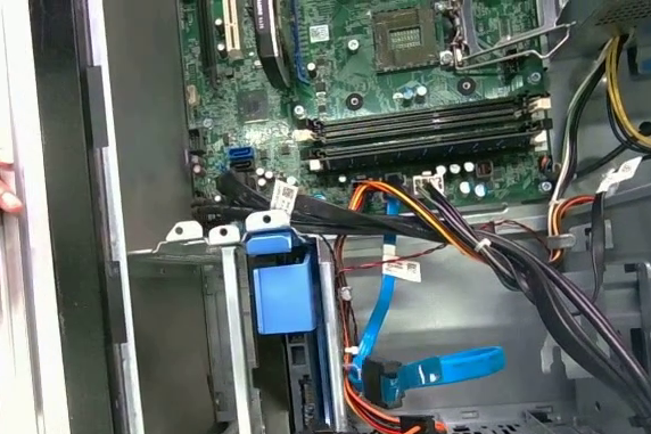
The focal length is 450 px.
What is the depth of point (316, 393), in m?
0.18
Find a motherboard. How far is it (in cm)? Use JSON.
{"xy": [322, 96], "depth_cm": 31.5}
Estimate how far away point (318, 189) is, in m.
0.32
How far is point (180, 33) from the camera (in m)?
0.33
